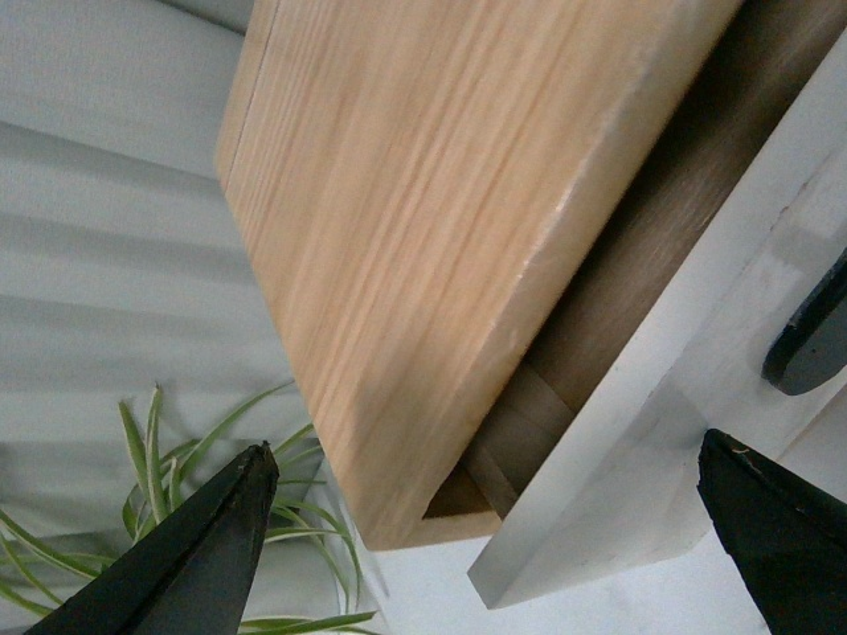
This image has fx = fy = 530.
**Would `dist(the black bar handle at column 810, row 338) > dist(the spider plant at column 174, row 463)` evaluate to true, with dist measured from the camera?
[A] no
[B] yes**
[A]

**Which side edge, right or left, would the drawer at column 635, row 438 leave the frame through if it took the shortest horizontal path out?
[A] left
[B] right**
[B]

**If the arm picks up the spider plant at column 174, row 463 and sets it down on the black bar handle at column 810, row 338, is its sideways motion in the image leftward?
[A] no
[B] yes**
[A]

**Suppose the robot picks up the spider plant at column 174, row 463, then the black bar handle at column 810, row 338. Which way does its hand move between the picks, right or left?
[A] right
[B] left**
[A]

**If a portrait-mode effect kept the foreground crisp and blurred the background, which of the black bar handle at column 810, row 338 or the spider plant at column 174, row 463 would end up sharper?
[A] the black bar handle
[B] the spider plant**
[A]

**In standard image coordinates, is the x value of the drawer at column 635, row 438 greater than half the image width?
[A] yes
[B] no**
[A]

